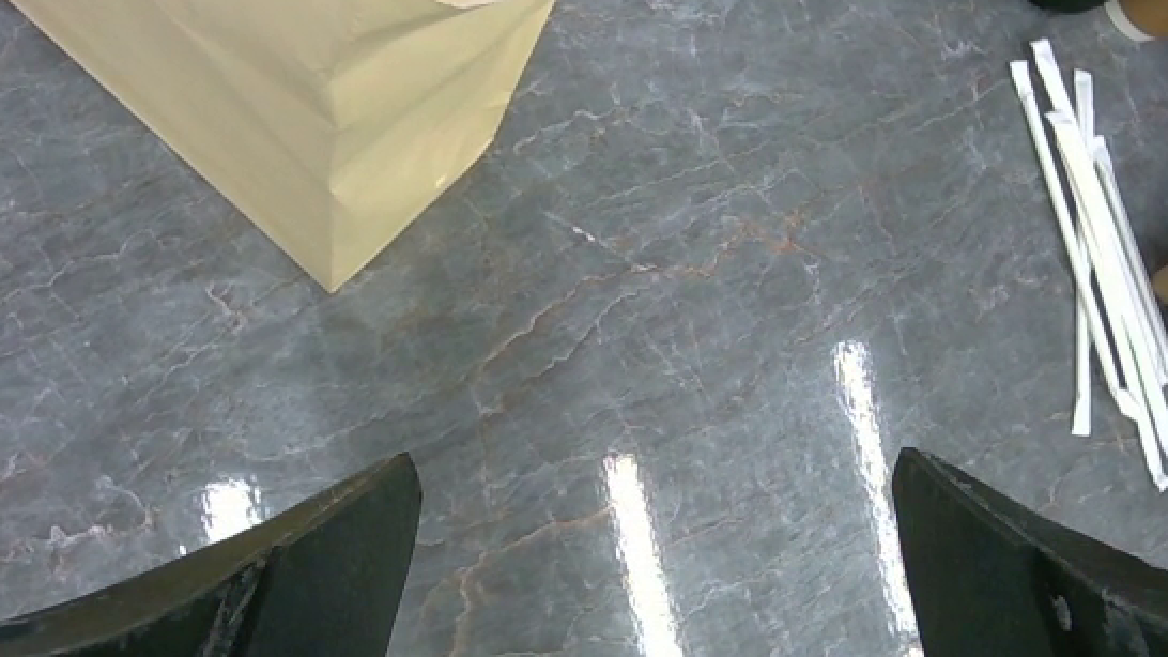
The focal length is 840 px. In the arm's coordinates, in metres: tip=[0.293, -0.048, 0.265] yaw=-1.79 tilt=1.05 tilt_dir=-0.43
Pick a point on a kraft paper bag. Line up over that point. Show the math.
Kraft paper bag: at (319, 22)
Going straight down, the gripper lands at: (473, 481)
Gap right in the image ≈ -0.059 m
Gap up in the image ≈ 0.075 m
Image right, in the arm's axes = (cos(yaw), sin(yaw)) = (cos(-1.79), sin(-1.79)) = (-0.217, -0.976)
Image up, in the arm's axes = (-sin(yaw), cos(yaw)) = (0.976, -0.217)
Move = gap right × image right + gap up × image up = -0.059 × (-0.217, -0.976) + 0.075 × (0.976, -0.217) = (0.086, 0.041) m
New position = tip + move = (0.293, -0.048) + (0.086, 0.041) = (0.379, -0.007) m
Distance to move = √(0.086² + 0.041²) = 0.095 m
Lined up before moving (within 0.02 m)? 0.095 ≥ 0.02, so no
